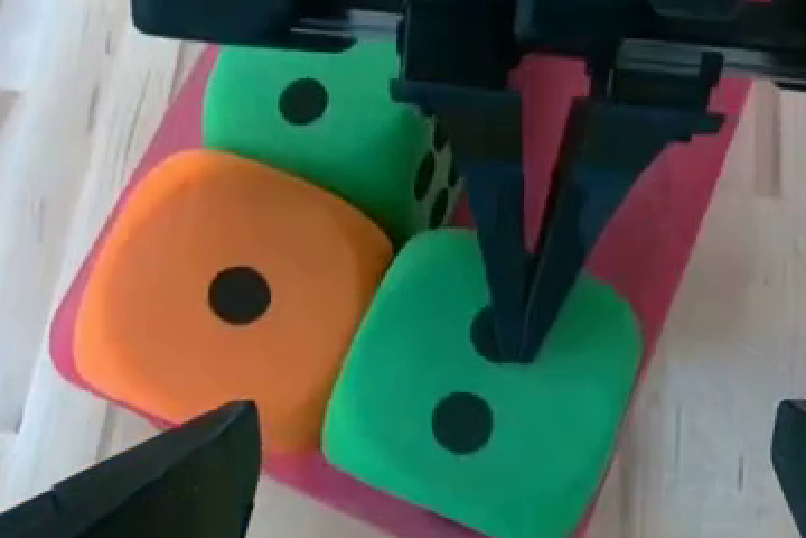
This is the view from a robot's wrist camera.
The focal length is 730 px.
Which way should I jog the tool to line it up with the orange die at (242, 261), left or right? Answer in JSON. -> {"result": "left"}
How far is the green die at (473, 436) in front of your fingers, counting only the direction they point (cm)? Answer in JSON. -> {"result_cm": 7.3}
Should the TCP slide left or right to align with the pink tray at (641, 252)? Answer in JSON. -> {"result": "right"}
Which way and how far, horizontally and vertically, to line the fingers up with the green die at (473, 436) (cm)? Answer in JSON. Positive means right and down. -> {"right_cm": -0.6, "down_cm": 4.5}
The orange die at (242, 261): how far in front of the fingers, along the direction the hand points (cm)? Answer in JSON. -> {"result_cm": 10.7}
what depth is the pink tray at
Give it in cm. Answer in JSON. -> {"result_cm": 22.9}
